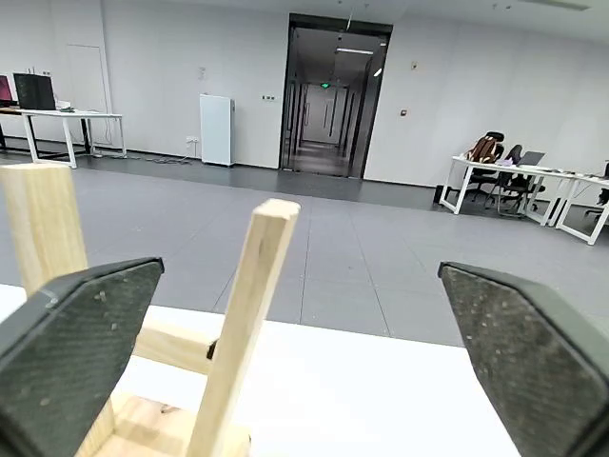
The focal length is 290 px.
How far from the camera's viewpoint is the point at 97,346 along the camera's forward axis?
6.8 cm

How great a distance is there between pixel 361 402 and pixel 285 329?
0.138 metres

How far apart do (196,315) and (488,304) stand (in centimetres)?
41.6

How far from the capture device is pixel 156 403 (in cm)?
27.1

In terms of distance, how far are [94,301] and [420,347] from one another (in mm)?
427

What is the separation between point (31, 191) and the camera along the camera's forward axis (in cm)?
13.0

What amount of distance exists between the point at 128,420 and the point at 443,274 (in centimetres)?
29.1

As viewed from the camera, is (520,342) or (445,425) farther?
(445,425)

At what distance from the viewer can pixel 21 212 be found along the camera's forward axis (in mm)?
131

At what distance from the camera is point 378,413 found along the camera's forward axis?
312 mm

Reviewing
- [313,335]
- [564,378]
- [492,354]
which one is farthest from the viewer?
[313,335]

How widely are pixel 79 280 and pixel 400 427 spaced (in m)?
0.333

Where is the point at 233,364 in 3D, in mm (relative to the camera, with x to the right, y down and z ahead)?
(-36, 61, 150)

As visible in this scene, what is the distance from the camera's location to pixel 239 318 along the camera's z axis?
0.460 ft

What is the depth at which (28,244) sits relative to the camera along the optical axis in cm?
13.6

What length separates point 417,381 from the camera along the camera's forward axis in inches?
14.10

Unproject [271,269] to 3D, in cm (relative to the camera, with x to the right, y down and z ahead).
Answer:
(-1.4, 1.1, 13.1)

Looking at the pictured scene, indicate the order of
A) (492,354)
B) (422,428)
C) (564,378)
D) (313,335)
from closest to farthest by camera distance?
(564,378)
(492,354)
(422,428)
(313,335)

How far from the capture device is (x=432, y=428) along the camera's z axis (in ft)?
0.994

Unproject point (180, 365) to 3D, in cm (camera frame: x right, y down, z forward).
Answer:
(-8.2, 7.9, 19.3)

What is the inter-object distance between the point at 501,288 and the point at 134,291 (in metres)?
0.096

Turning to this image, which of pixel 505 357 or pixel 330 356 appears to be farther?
pixel 330 356
